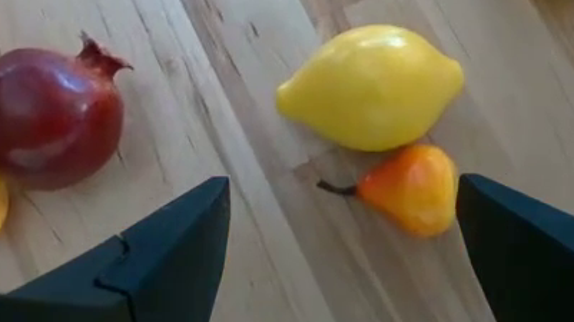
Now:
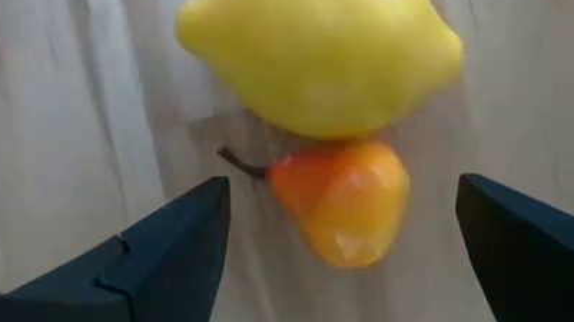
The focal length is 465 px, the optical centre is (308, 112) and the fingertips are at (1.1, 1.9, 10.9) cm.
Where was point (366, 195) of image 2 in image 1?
[428, 177]
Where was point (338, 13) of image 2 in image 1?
[378, 69]
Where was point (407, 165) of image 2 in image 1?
[447, 152]
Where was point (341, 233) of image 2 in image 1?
[420, 210]
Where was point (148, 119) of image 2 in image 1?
[265, 175]
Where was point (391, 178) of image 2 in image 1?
[440, 161]
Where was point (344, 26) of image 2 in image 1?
[384, 75]
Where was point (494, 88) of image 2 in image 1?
[492, 91]
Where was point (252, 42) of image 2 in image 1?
[330, 99]
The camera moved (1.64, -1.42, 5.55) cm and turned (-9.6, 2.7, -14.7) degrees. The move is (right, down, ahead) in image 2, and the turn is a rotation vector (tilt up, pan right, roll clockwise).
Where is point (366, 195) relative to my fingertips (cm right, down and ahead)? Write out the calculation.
Match in image 1: (428, 177)
Lens distortion: small
With the camera's turn undone = (428, 177) rotated by (9.6, -2.7, 14.7) degrees = (394, 124)
Parallax in y = 124 - 195 = -71 px
Pixels from centre = 124 - 112 = 12 px
Depth = (focal length * move down - pixels from centre * move ahead) / parallax = (465 * (-1.42) - 12 * 5.55) / (-71) = (-660.3 - 66.6) / (-71) = -726.9 / (-71) = 10.2 cm
Right of the camera = (x - centre x) * depth / focal length = (366 - 308) * 10.2 / 465 = 1.3 cm
Down from the camera = (y - centre y) * depth / focal length = (195 - 112) * 10.2 / 465 = 1.8 cm
From the fingertips = (right, down, depth) - fingertips = (1.3, 1.8, 10.2) - (1.1, 1.9, 10.9) = (0.2, -0.1, -0.7) cm
Is that point where the fingertips would close? yes
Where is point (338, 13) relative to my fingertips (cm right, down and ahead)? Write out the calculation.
Match in image 1: (378, 69)
Lens distortion: small
With the camera's turn undone = (378, 69) rotated by (9.6, -2.7, 14.7) degrees = (376, 7)
Parallax in x = 376 - 338 = 38 px
Pixels from centre = 376 - 308 = 68 px
Depth = (focal length * move right - pixels from centre * move ahead) / parallax = (465 * 1.64 - 68 * 5.55) / 38 = (762.6 - 377.4) / 38 = 385.2 / 38 = 10.1 cm
Right of the camera = (x - centre x) * depth / focal length = (338 - 308) * 10.1 / 465 = 0.7 cm
Down from the camera = (y - centre y) * depth / focal length = (13 - 112) * 10.1 / 465 = -2.2 cm
From the fingertips = (right, down, depth) - fingertips = (0.7, -2.2, 10.1) - (1.1, 1.9, 10.9) = (-0.4, -4.1, -0.8) cm
Is that point where the fingertips would close? no
